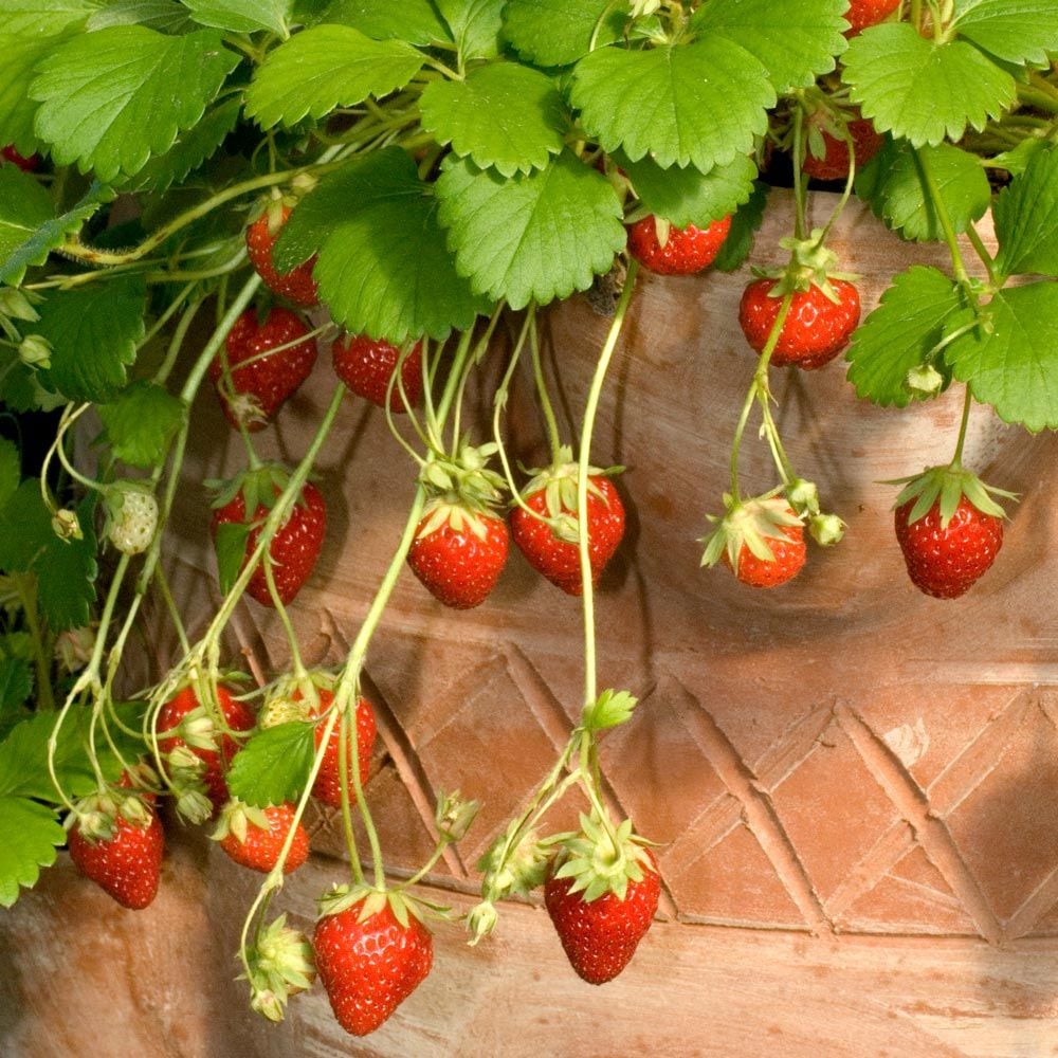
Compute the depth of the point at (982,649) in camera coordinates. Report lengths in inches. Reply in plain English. It's 22.1 inches away.
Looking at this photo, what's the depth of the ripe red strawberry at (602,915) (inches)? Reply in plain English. Looks like 20.8 inches.
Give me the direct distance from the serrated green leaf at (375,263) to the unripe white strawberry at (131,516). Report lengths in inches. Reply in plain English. Roughly 4.2 inches in a straight line.
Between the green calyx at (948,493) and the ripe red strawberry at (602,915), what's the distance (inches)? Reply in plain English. It's about 5.1 inches.
